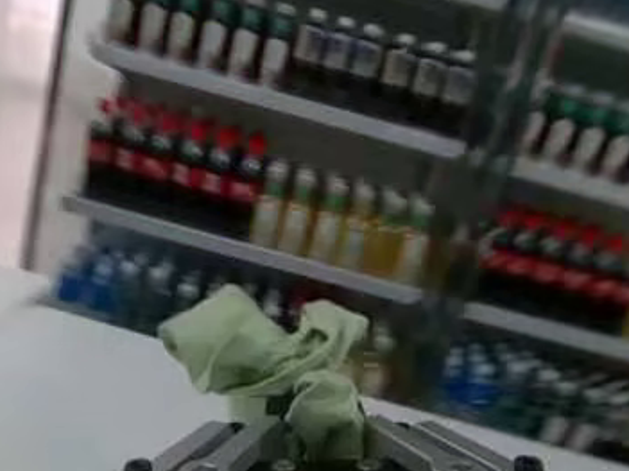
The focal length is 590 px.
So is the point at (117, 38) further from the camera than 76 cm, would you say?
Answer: yes
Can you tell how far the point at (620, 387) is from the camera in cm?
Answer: 161
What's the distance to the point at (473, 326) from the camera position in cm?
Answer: 171
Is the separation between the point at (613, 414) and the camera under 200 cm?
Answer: yes
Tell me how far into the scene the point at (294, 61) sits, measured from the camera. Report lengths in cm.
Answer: 139
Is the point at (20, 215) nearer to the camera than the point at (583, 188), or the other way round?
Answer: point at (583, 188)
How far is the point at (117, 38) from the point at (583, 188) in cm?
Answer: 114
